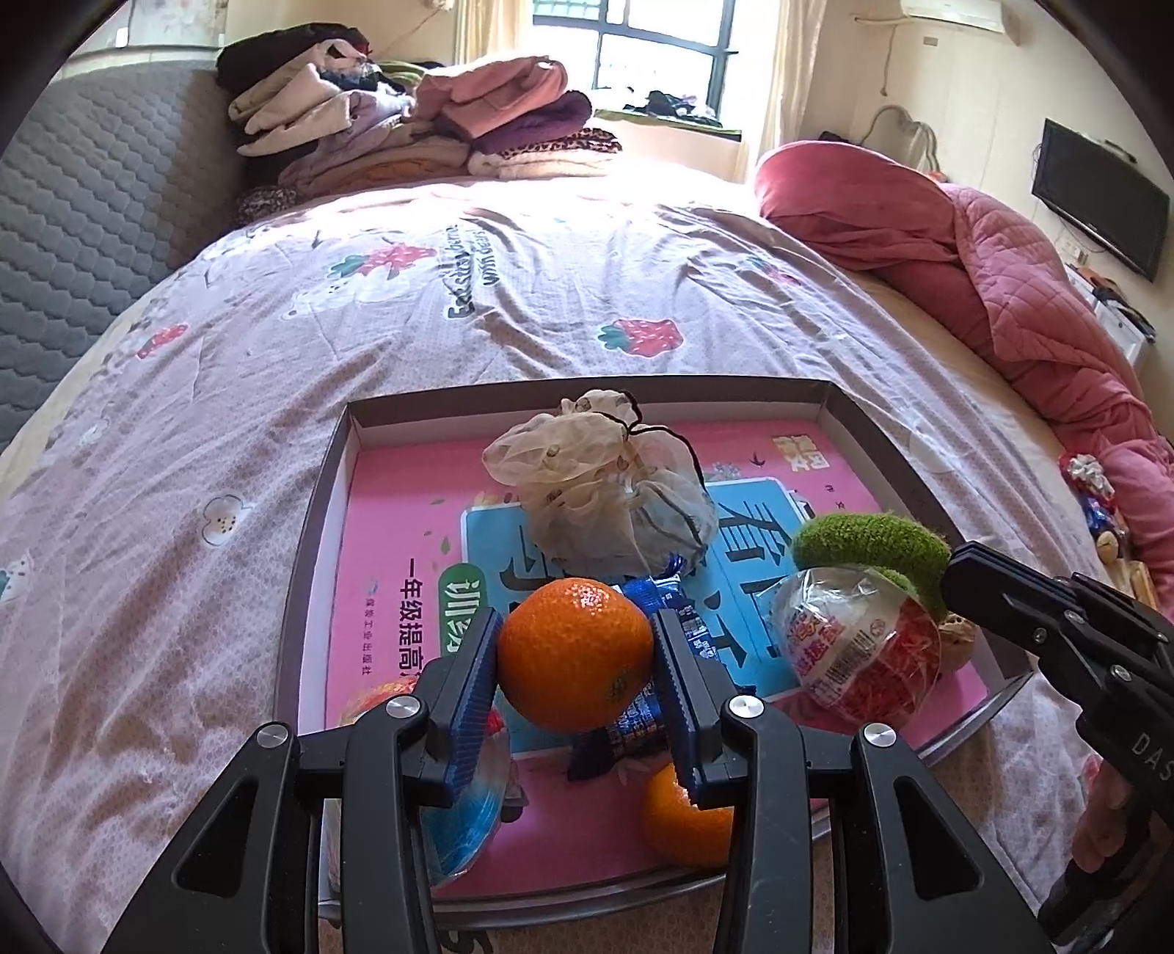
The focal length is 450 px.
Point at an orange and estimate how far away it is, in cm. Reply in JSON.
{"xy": [577, 647], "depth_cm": 9.6}
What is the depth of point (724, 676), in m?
0.09
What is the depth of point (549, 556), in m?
0.18
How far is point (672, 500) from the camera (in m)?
0.18
